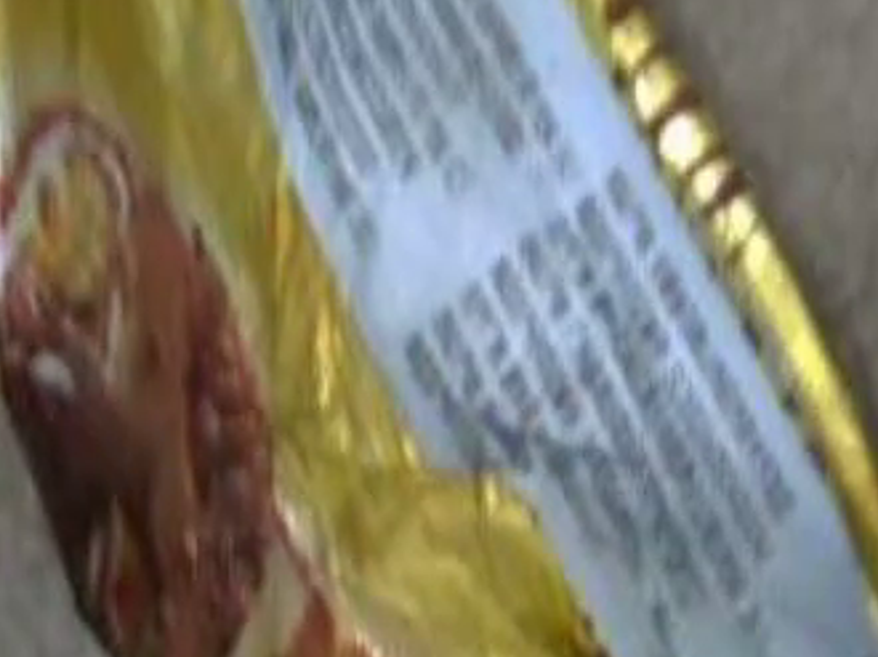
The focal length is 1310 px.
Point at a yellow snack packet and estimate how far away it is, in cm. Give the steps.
Location: (403, 368)
Edge pixels: (10, 411), (701, 105)
Size in pixels = sqrt((701 - 10)^2 + (411 - 105)^2) = 756 px
Real size: about 6.7 cm
Distance from the camera = focal length * real size / size in pixels = 1310 * 6.7 / 756 = 11.6 cm
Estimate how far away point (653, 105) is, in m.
0.12
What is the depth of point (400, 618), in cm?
11.4
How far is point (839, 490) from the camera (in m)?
0.12
